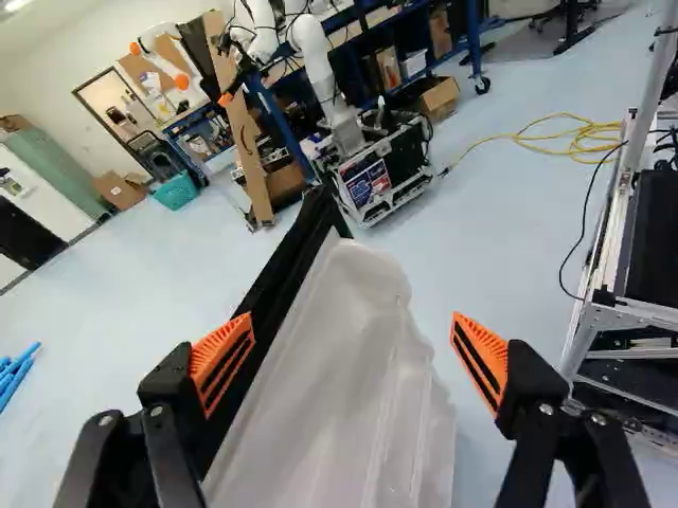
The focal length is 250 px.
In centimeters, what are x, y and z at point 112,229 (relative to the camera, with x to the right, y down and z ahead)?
(-415.0, -61.6, 437.5)

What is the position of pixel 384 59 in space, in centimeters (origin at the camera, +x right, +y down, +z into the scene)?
(25.5, -149.7, 183.3)

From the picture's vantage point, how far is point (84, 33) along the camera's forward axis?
4236 mm

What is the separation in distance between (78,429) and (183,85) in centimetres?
400.6

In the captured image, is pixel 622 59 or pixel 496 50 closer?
pixel 622 59

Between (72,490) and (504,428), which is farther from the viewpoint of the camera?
(504,428)

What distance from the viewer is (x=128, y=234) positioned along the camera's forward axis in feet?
12.208

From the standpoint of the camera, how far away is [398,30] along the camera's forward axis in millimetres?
2071

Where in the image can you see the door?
(350, 386)

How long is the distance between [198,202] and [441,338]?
3.584 m

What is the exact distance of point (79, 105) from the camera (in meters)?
4.663

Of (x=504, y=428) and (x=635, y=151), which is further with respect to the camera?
(x=635, y=151)

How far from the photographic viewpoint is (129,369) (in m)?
1.510

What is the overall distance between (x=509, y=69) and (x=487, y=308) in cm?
271.4

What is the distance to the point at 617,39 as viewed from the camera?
6.631 feet

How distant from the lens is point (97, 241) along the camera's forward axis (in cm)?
417.9

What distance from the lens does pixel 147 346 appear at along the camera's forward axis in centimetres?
160.8

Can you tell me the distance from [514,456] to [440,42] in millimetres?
2708
